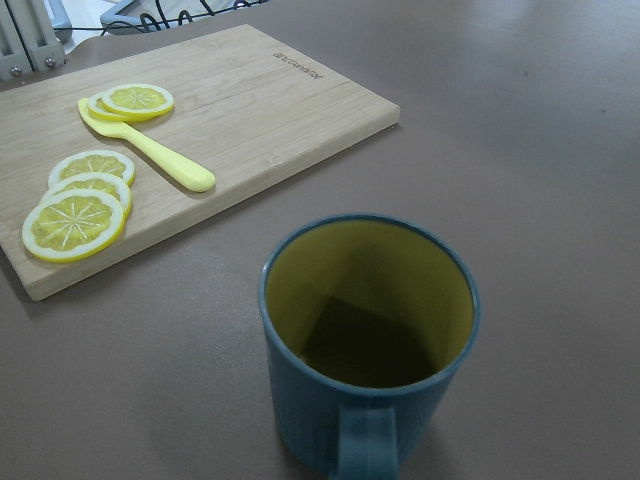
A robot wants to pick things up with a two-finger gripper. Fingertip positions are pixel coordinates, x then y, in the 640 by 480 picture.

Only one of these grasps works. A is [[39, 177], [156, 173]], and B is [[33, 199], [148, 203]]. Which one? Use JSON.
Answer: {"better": "B", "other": "slips"}

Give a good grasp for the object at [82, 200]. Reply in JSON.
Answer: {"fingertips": [[17, 217], [145, 218]]}

